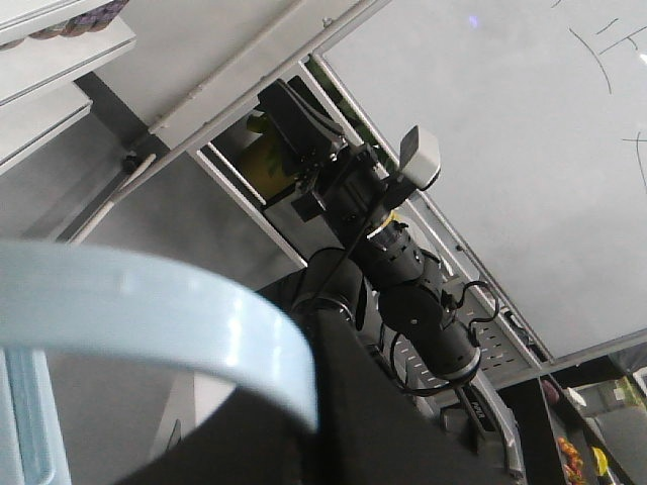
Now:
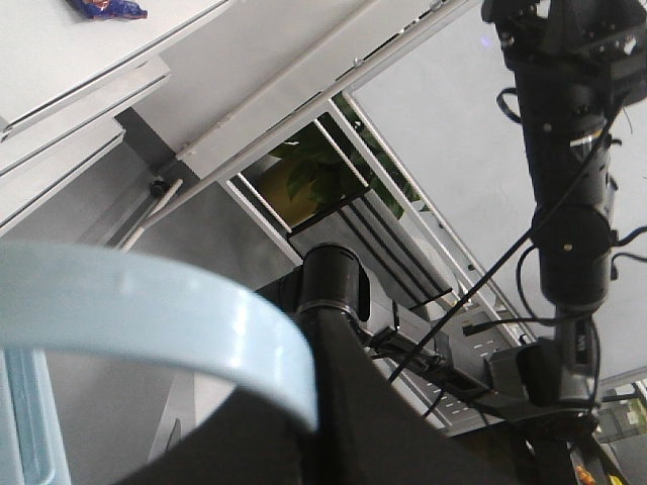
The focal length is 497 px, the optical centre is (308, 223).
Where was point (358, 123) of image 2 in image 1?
[333, 91]
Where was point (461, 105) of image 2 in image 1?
[435, 66]
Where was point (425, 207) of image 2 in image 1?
hidden
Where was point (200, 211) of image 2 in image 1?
[176, 188]
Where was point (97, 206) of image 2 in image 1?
[64, 180]
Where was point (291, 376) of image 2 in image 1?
on the gripper
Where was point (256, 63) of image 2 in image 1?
[227, 29]
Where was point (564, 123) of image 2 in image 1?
moved
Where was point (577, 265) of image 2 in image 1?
moved
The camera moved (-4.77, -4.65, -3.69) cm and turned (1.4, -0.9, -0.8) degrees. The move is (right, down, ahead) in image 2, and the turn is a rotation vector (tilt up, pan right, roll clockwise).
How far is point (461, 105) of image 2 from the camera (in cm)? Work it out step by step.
Match in image 1: (435, 66)
Lens distortion: small
Corrected for the turn = (435, 66) rotated by (-1.4, 0.9, 0.8) degrees = (444, 80)
Shift in y = 80 - 105 = -25 px
Pixels from centre = 80 - 223 = -143 px
Depth = (focal length * move down - pixels from centre * move ahead) / shift = (497 * (-4.65) - (-143) * (-3.69)) / (-25) = (-2311.05 - 527.67) / (-25) = -2838.72 / (-25) = 113.5 cm
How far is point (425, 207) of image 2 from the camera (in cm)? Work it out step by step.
Match in image 1: hidden, so can't triangulate
Estimated depth ≈ 130.3 cm
